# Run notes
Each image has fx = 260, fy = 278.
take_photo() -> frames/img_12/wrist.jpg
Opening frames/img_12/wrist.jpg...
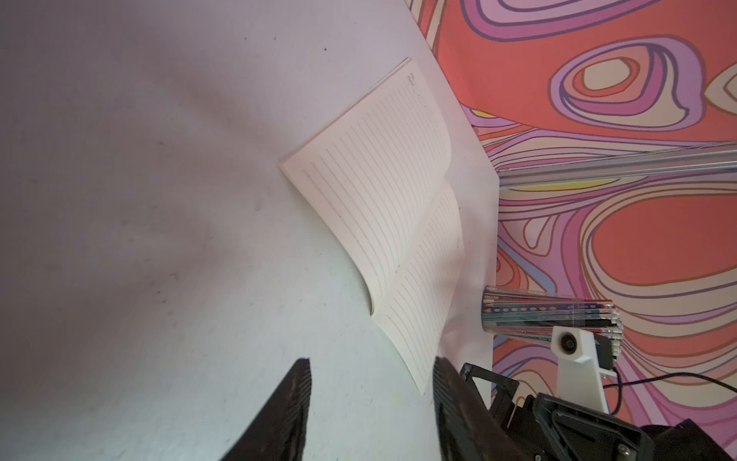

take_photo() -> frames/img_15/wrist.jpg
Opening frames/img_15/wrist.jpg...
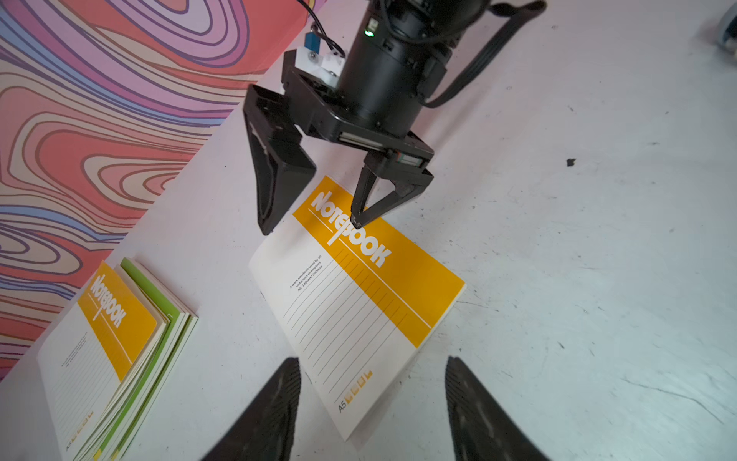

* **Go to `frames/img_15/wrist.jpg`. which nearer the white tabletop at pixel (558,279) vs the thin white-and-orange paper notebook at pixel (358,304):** The white tabletop.
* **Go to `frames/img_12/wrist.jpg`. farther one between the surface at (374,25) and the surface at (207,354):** The surface at (374,25).
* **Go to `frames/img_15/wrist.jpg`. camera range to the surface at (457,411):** 8 centimetres.
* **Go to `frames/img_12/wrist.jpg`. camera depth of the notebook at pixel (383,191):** 22 centimetres.
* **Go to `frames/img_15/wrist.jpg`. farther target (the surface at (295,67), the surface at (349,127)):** The surface at (295,67).
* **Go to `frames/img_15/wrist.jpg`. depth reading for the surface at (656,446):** 13 centimetres.
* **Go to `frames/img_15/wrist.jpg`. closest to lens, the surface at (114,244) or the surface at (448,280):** The surface at (448,280).
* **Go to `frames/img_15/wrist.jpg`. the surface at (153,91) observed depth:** 45 centimetres.
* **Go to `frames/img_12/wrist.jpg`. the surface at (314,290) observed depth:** 16 centimetres.
